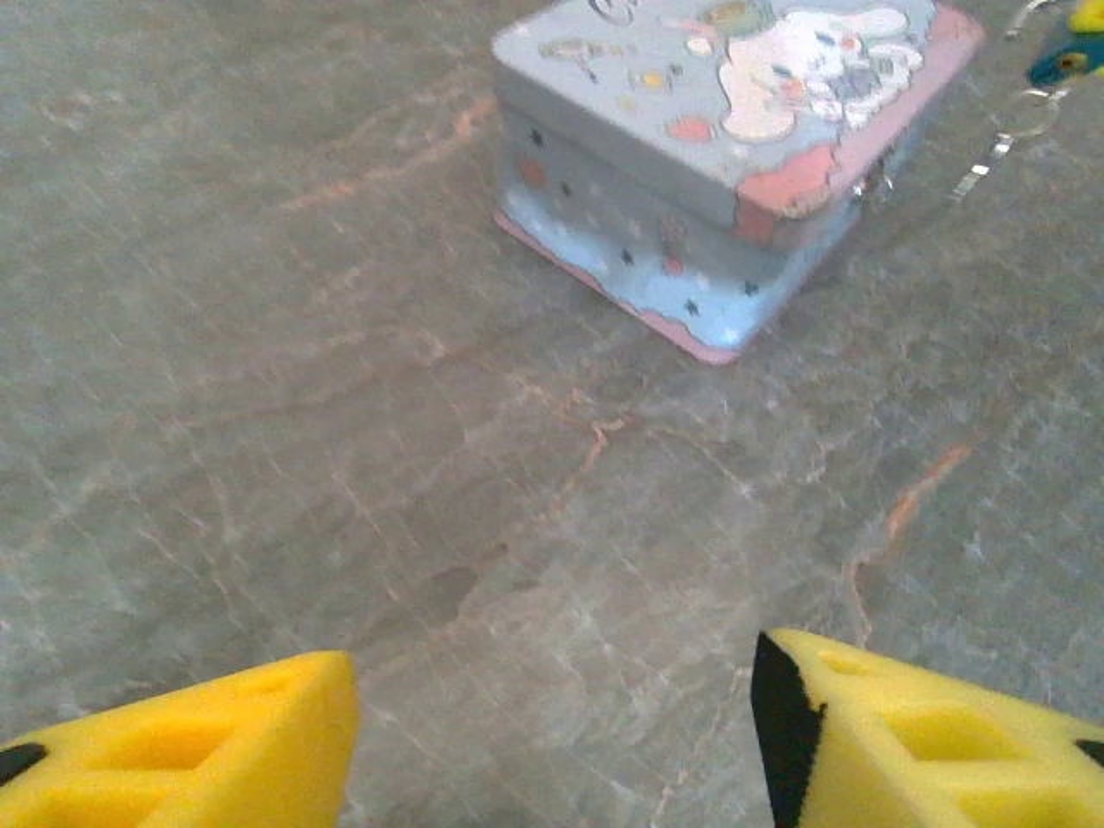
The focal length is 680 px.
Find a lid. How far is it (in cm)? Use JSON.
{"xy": [765, 102], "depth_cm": 22.9}
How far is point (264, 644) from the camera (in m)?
0.191
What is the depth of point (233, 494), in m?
0.214
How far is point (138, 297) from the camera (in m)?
0.255
